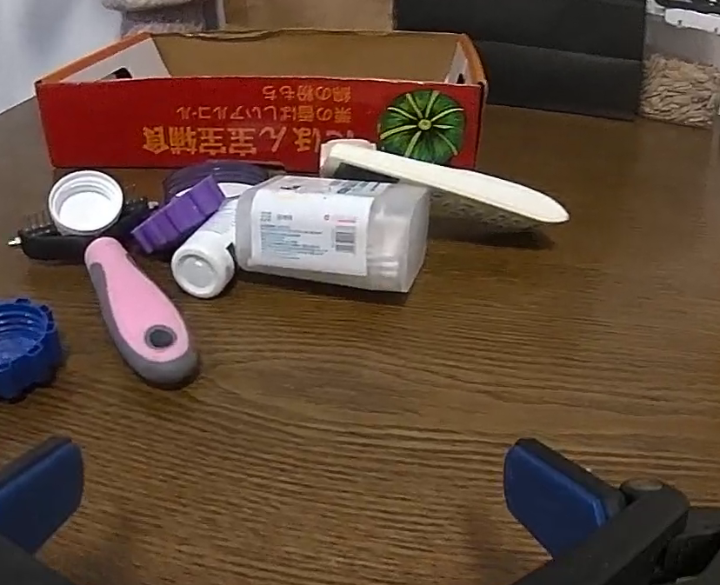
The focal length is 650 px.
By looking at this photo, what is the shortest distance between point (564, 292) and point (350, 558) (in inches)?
7.49

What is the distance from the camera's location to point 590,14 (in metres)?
0.570

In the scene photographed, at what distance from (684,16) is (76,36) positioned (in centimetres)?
76.2

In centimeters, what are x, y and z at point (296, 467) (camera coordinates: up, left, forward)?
(-6.0, 2.1, 21.7)

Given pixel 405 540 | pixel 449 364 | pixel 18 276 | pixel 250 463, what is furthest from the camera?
pixel 18 276

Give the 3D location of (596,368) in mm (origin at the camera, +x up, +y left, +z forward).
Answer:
(-33, -104, 267)

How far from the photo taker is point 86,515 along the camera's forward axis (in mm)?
191

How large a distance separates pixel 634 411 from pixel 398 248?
0.122 meters

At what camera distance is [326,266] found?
0.289 m

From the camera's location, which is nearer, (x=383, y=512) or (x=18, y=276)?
(x=383, y=512)

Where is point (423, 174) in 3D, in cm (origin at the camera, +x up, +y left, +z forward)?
(5.9, -3.3, 32.2)

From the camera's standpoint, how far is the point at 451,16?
0.598 m

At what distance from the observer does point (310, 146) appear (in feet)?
1.419

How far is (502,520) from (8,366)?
0.624ft

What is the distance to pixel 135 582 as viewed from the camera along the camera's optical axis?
6.71 inches

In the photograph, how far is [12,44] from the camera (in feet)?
2.625

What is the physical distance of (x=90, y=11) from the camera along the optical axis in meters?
0.761

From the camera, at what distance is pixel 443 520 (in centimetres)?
19.9

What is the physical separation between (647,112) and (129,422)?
1.983 feet

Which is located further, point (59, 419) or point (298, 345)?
point (298, 345)

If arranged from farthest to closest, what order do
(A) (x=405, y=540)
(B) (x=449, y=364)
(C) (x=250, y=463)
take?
(B) (x=449, y=364), (C) (x=250, y=463), (A) (x=405, y=540)

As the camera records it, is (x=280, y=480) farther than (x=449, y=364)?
No

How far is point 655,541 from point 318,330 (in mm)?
219
